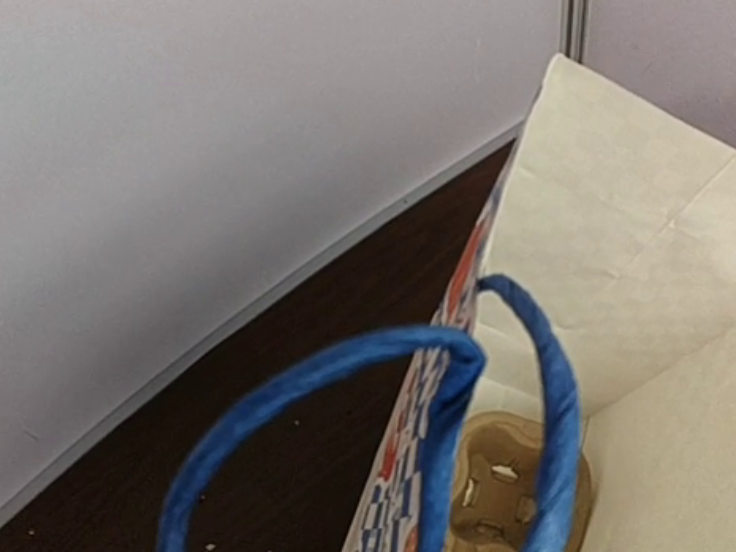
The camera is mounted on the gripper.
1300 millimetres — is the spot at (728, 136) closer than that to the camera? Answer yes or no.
yes
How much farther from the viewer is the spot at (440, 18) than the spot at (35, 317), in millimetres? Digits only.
145
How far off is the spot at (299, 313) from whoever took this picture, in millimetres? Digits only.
559
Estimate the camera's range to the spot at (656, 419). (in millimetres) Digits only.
302
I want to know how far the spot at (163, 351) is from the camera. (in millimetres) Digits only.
536
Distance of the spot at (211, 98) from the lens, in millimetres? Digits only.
444
